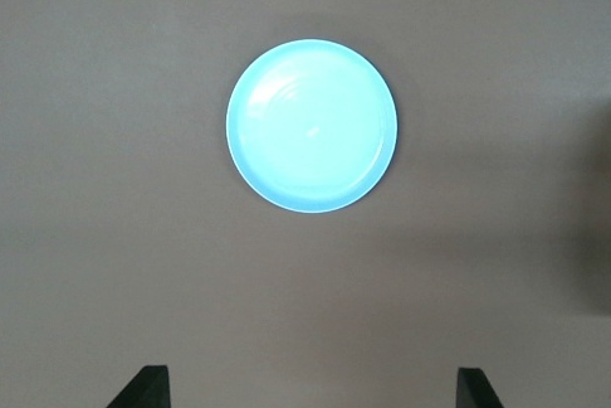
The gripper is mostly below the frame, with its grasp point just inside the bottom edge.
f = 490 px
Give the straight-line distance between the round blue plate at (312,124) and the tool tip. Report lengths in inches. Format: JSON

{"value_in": 16.0}

